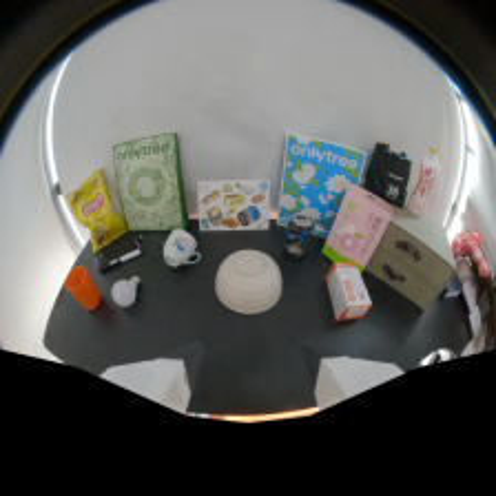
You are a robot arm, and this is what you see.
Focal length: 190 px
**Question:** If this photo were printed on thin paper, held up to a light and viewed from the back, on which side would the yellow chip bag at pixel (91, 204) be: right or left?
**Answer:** right

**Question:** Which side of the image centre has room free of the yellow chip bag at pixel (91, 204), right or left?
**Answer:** right

